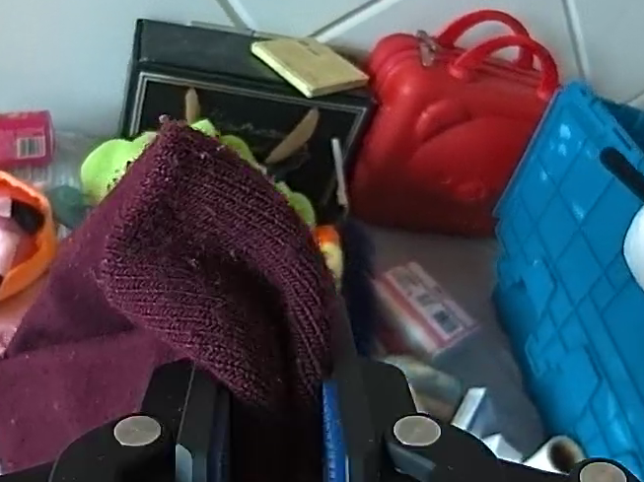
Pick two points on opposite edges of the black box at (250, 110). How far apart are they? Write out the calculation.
Real span ~ 28.3 cm
Edges: (132, 59), (353, 155)
Span in the image = sqrt((353 - 132)**2 + (155 - 59)**2) = 241 px
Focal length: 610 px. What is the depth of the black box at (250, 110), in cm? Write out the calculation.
Depth = focal length * real span / span in the image = 610 * 28.3 / 241 = 71.6 cm
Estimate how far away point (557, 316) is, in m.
0.55
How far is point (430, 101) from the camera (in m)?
0.68
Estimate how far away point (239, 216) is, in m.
0.10
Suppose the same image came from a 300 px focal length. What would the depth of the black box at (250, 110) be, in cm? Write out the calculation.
Depth = focal length * real span / span in the image = 300 * 28.3 / 241 = 35.2 cm
